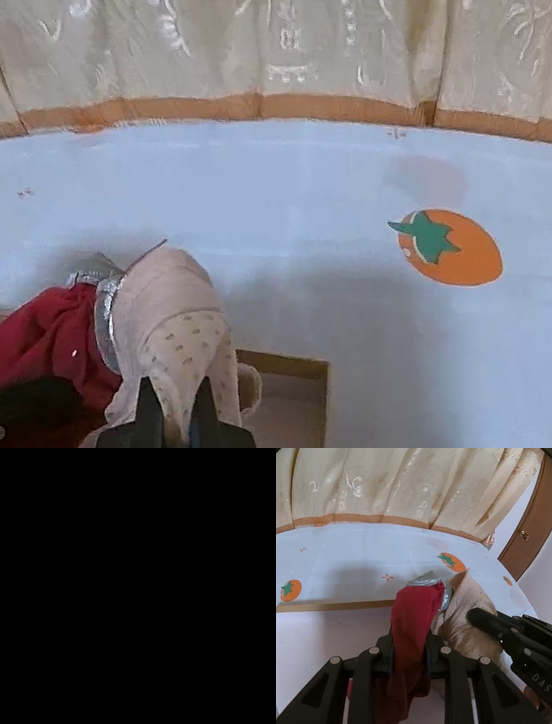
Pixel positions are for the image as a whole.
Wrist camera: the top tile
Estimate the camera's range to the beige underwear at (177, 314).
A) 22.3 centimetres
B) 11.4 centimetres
B

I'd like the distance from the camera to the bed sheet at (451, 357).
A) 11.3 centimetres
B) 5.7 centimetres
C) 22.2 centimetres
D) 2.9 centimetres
C

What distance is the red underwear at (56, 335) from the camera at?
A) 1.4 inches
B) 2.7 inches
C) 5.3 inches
C

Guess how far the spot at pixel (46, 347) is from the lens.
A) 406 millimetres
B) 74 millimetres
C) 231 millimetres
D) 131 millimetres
D

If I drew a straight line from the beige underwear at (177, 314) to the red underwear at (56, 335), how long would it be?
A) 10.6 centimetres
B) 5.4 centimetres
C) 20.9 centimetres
B

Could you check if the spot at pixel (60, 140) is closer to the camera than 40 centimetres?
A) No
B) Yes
A

